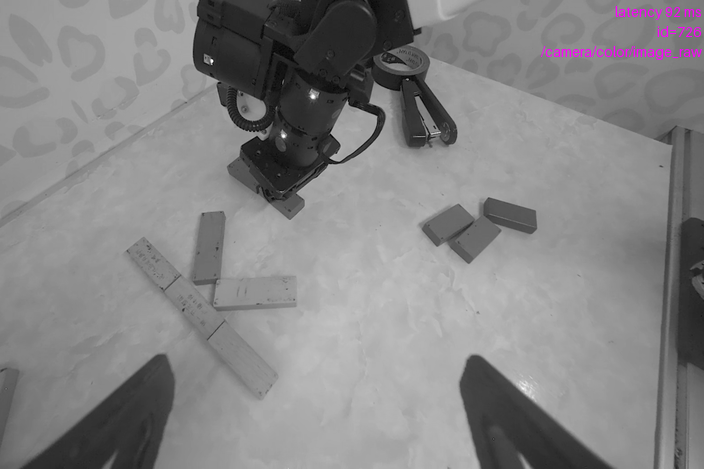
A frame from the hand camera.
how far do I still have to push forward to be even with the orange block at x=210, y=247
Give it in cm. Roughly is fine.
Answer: 24 cm
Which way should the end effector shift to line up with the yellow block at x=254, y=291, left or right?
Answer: left
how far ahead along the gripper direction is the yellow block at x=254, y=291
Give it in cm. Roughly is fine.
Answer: 19 cm
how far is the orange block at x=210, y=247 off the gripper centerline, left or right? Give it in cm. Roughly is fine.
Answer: left: 13 cm
